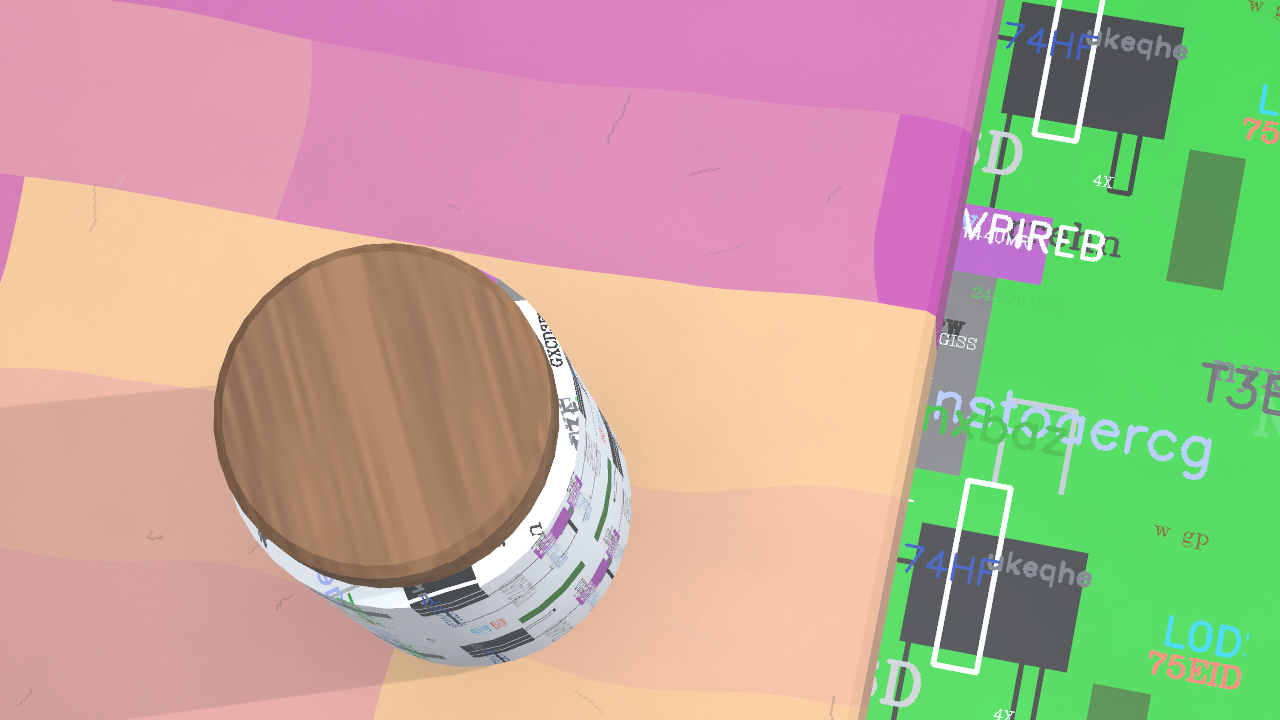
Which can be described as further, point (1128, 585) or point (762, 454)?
point (1128, 585)

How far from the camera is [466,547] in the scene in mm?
575

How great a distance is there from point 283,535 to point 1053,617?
1069 mm

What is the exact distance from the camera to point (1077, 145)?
5.443 ft

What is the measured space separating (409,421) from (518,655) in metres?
0.104

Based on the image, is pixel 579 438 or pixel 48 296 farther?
pixel 48 296

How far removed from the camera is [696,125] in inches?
27.57

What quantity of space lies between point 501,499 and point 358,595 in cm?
3.7

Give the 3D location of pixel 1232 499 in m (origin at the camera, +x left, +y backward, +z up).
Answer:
(-0.289, -1.612, -0.068)

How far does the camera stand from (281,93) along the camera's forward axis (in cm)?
71.2

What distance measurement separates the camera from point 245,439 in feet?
1.910

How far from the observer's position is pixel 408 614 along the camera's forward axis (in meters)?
0.601

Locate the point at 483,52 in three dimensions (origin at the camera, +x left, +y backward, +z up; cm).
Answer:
(3.4, -70.9, 6.6)

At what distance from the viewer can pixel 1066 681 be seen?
1602 mm

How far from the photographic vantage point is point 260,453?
58.1 cm

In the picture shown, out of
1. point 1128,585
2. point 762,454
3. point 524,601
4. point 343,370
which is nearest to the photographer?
point 343,370

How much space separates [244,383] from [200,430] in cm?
11.6

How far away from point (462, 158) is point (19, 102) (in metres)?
0.099

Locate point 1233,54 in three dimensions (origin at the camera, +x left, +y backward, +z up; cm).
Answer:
(-29.8, -166.0, 15.4)

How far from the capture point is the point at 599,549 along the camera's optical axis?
0.648m

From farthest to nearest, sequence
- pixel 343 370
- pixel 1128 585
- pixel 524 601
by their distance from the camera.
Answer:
pixel 1128 585, pixel 524 601, pixel 343 370

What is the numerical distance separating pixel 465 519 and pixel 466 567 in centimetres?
1.4

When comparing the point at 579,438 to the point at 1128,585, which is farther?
the point at 1128,585
